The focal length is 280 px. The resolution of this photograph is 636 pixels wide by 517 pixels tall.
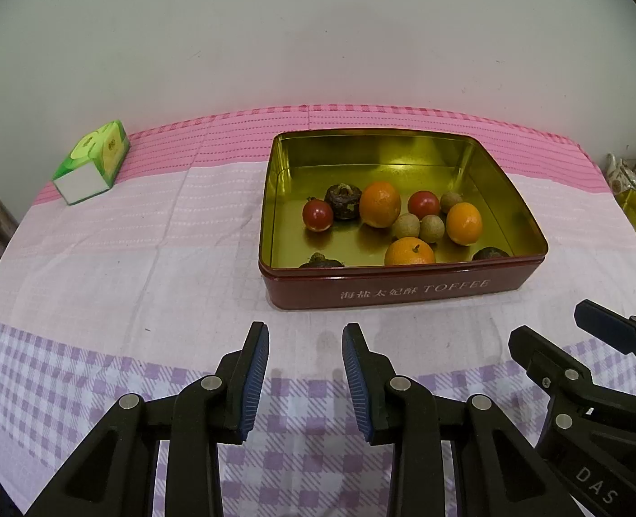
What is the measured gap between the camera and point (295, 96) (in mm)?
394

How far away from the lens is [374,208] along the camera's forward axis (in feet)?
0.739

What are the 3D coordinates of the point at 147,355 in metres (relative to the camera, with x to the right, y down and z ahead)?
(-0.134, 0.078, 0.181)

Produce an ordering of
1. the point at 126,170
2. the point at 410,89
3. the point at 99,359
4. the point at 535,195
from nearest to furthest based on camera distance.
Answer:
the point at 99,359
the point at 535,195
the point at 126,170
the point at 410,89

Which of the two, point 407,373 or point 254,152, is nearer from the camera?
point 407,373

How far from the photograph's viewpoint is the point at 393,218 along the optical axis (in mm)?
230

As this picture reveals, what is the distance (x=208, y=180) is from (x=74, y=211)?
0.236 meters

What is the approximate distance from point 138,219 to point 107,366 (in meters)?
0.173

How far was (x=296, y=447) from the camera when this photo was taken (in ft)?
0.484

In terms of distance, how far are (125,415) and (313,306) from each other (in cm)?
15.5

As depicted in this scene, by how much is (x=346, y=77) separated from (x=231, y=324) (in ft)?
1.279

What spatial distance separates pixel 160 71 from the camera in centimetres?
33.0

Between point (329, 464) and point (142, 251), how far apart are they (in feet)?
0.835

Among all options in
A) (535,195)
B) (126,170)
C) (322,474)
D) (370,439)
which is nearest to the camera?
(370,439)

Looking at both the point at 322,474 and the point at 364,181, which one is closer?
the point at 322,474

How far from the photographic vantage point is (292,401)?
16.7 centimetres

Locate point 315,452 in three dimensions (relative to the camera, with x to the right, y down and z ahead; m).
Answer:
(0.000, 0.123, 0.146)

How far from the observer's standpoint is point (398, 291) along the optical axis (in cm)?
18.9

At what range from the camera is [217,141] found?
358 millimetres

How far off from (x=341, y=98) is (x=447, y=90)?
184 mm

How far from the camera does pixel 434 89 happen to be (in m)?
0.370

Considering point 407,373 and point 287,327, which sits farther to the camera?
point 287,327

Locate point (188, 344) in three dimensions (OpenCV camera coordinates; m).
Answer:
(-0.098, 0.066, 0.189)
